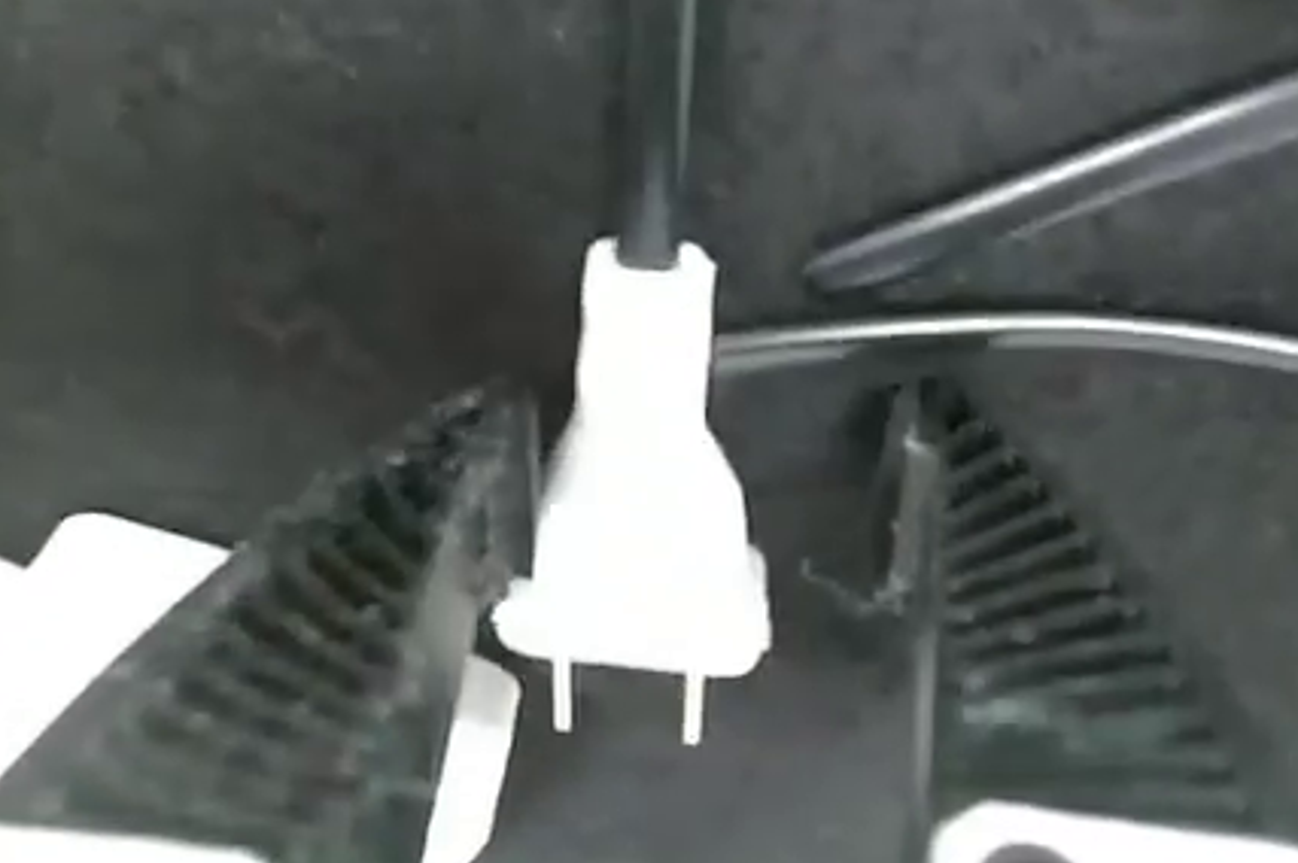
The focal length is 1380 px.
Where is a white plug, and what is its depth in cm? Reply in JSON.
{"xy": [652, 581], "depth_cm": 12.4}
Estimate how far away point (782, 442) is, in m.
0.130
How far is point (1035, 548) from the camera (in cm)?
10.4
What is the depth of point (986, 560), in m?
0.104
